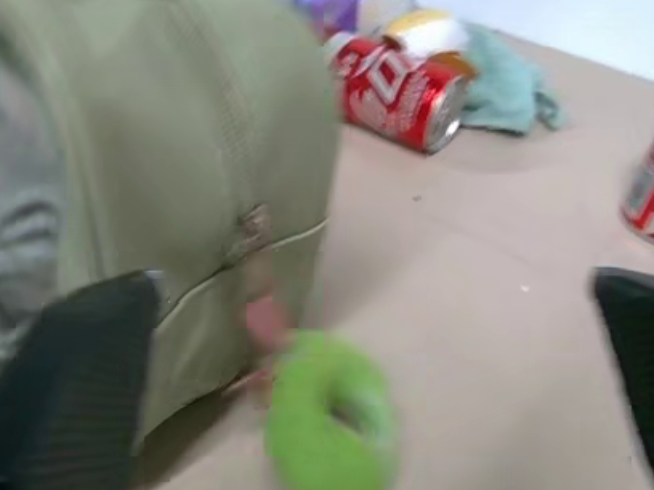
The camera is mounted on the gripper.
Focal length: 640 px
From the camera's point of view, how much farther is the spot at pixel (406, 357) than the spot at pixel (173, 237)?
about 12.0 cm

Does the spot at pixel (50, 103) fall at a range of less than 6 cm from the camera?
nope

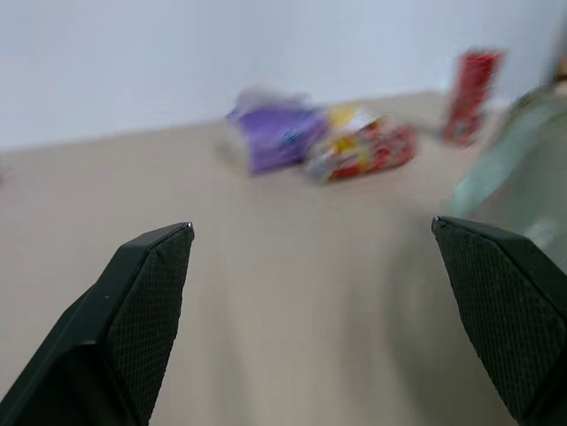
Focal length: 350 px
From the camera's point of view, how much farther is the spot at pixel (244, 153) than the spot at pixel (252, 344)?
about 21.0 cm

Does the spot at pixel (263, 162) fall at a range of less than 20 cm from the camera?
nope

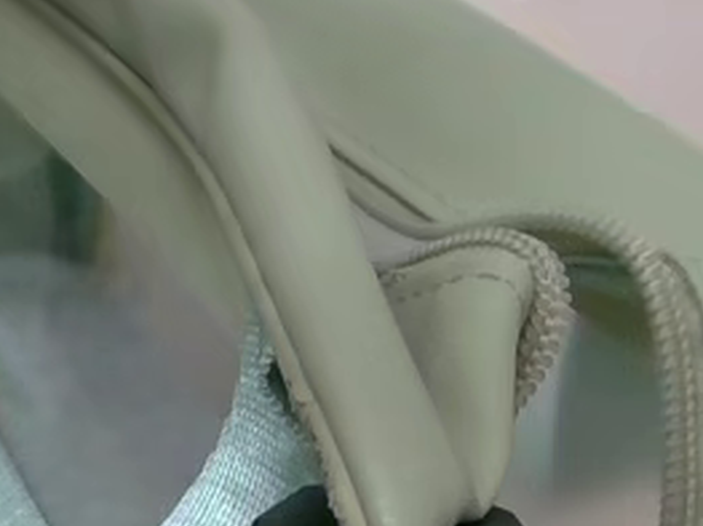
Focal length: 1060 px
Does the spot at pixel (514, 425) fall at a range of less than 21 cm from the camera?
yep

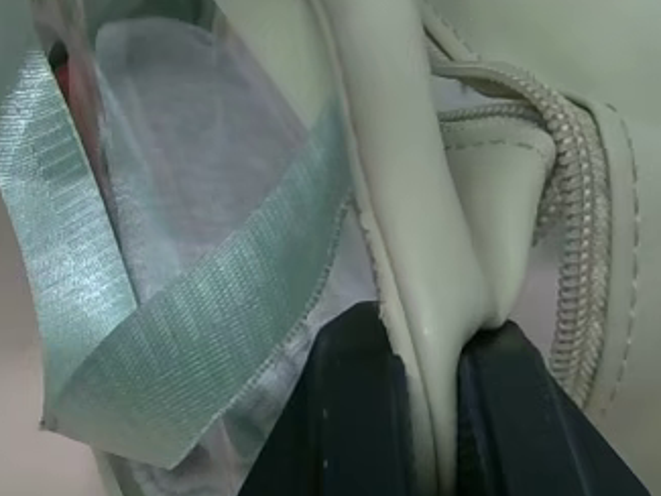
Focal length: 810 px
Does the spot at pixel (428, 407) fall at a range of less than 14 cm from the camera?
yep

